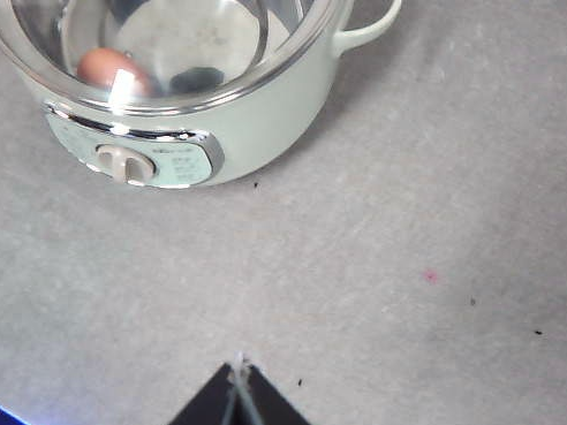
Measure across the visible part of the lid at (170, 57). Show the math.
Real size ≈ 17.3 cm
Edge pixels: (12, 57), (296, 57)
Apparent size = 296 − 12 = 284 px
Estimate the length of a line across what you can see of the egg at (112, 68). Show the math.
Real size ≈ 5.0 cm
Edge pixels: (79, 61), (148, 77)
Apparent size = √((148 − 79)² + (77 − 61)²) = 71 px
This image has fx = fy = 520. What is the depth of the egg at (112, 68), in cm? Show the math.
Distance from the camera = focal length × real size / apparent size = 520 × 5.0 / 71 = 36.6 cm
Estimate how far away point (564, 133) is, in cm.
42.6
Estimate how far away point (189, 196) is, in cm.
43.3
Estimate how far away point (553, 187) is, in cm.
41.8
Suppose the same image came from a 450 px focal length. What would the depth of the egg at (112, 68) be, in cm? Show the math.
Distance from the camera = focal length × real size / apparent size = 450 × 5.0 / 71 = 31.7 cm
